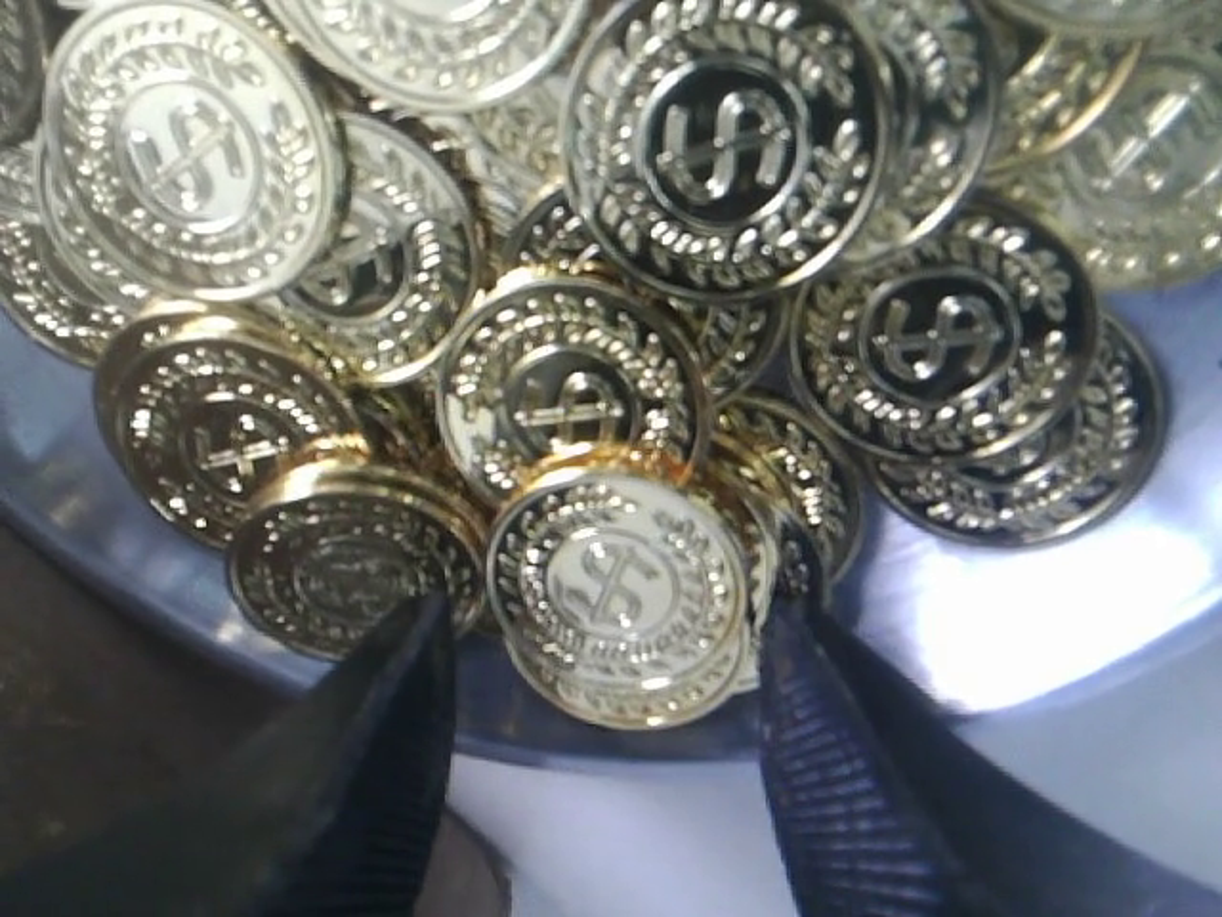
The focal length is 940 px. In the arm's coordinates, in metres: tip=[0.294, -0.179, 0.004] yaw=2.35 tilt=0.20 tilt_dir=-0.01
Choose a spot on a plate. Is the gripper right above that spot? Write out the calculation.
Plate: at (999, 631)
Going straight down, the gripper lands at: (626, 635)
Gap right in the picture: about 0.048 m
Gap up in the picture: about 0.003 m
Picture right, in the arm's axes = (cos(yaw), sin(yaw)) = (cos(2.35), sin(2.35)) = (-0.703, 0.711)
Picture up, in the arm's axes = (-sin(yaw), cos(yaw)) = (-0.711, -0.703)
Move = gap right * picture right + gap up * picture up = 0.048 * (-0.703, 0.711) + 0.003 * (-0.711, -0.703) = (-0.036, 0.032) m
Target = tip + move = (0.294, -0.179) + (-0.036, 0.032) = (0.258, -0.147) m
Length of the move = sqrt((-0.036)^2 + 0.032^2) = 0.048 m
Lined up (within 0.02 m)? 0.048 >= 0.02, so no
